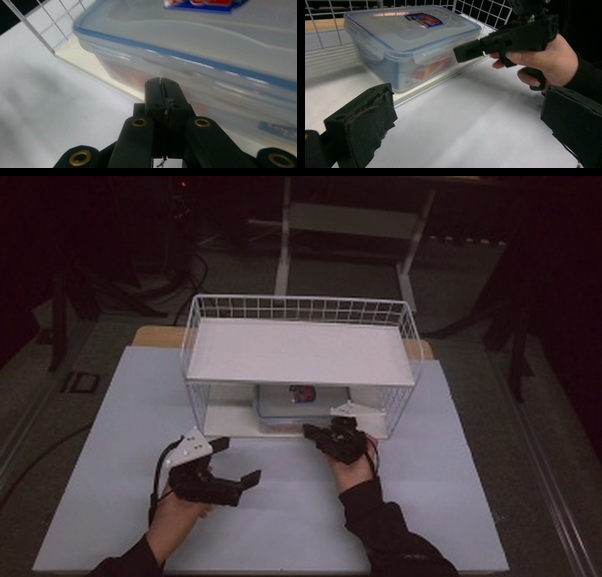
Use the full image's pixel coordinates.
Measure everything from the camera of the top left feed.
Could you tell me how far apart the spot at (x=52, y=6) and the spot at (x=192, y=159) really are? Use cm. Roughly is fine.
Around 45 cm
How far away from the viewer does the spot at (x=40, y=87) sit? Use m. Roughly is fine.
Around 0.24 m
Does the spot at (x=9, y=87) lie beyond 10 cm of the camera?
Yes
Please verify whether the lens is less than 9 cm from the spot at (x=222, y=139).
Yes
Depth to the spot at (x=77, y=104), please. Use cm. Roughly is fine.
Around 20 cm
